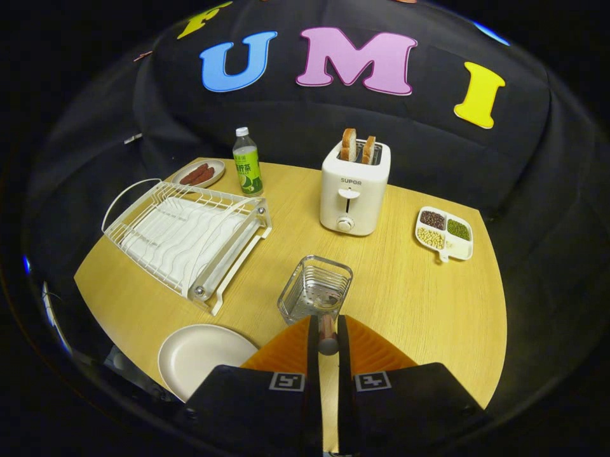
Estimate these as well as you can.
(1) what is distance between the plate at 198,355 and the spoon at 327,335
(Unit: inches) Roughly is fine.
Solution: 10in
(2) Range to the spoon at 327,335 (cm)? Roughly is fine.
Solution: 11cm
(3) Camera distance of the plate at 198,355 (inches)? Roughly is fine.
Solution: 9in
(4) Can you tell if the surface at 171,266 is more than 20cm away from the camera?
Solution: yes
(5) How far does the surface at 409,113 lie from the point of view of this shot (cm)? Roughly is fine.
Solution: 47cm
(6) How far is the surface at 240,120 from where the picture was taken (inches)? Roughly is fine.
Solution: 26in
